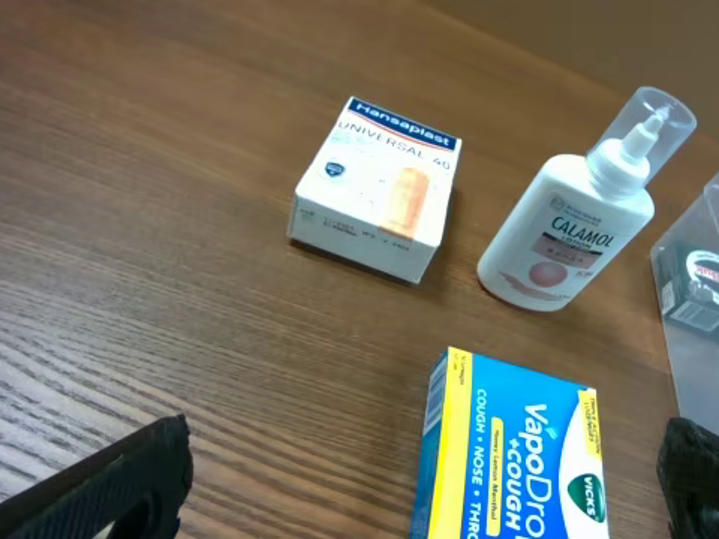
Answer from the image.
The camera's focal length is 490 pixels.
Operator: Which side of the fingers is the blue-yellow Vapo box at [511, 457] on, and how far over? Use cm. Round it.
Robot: right 4
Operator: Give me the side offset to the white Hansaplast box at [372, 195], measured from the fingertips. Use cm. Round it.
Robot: left 3
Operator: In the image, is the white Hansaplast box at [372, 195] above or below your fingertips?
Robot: above
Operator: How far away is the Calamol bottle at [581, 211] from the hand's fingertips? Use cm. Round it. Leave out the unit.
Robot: 17
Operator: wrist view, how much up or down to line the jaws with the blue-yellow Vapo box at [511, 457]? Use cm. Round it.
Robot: down 9
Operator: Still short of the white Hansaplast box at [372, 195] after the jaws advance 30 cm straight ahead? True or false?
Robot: false
